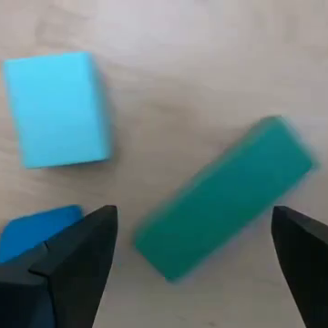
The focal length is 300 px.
For alignment with the light-blue block seen at (56, 108), how should the TCP move across and up or down in its own frame? A rough figure will do.
Left 5 cm; up 4 cm
how far left right up down to get on the green bar seen at (224, 197)
A rough figure will do.
Right 1 cm; up 0 cm
